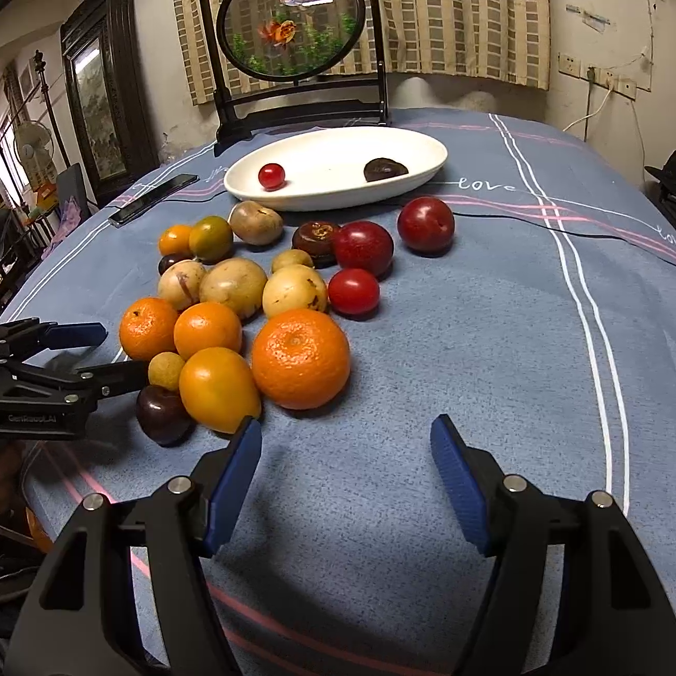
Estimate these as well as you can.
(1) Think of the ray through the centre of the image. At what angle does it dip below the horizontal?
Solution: around 48°
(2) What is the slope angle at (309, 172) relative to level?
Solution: around 3°
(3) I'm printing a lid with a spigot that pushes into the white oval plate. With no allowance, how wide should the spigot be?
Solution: around 0.242 meters
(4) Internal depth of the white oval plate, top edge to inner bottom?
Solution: around 0.028 meters
